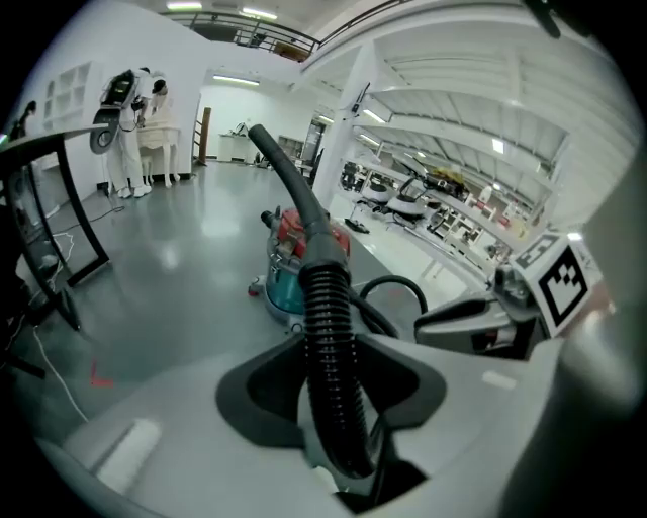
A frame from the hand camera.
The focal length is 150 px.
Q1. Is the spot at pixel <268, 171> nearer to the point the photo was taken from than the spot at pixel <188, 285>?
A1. nope

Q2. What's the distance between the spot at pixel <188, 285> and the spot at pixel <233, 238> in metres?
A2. 0.49 m

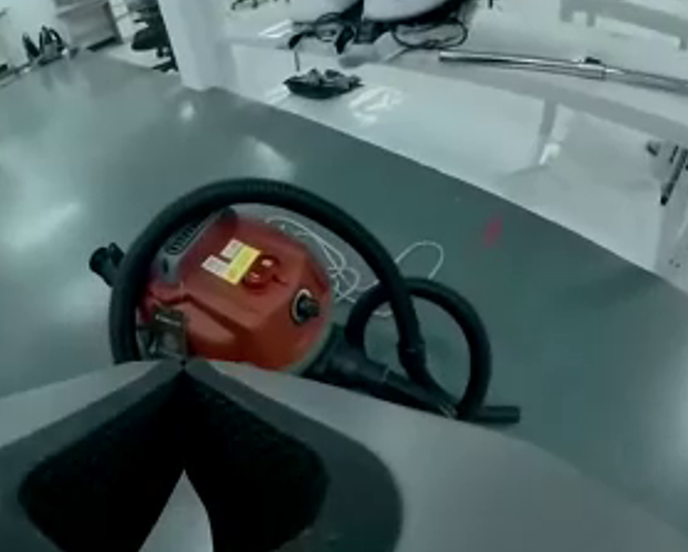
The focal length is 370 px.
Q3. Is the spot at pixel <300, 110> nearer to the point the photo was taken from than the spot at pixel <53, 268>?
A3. nope

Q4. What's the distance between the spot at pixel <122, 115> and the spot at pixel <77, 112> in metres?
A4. 0.45 m

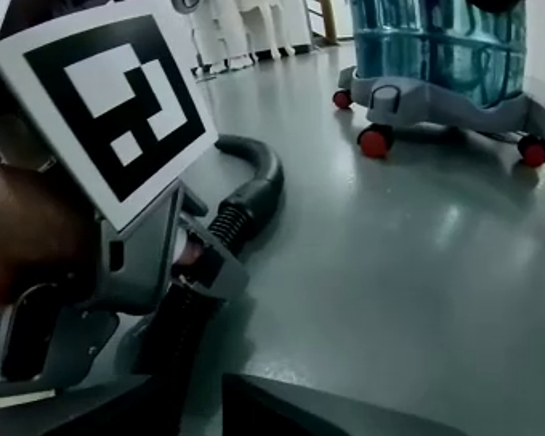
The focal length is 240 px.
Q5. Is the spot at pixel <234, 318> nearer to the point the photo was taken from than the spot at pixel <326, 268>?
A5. yep

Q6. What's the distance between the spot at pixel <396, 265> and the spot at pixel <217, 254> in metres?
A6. 0.16 m

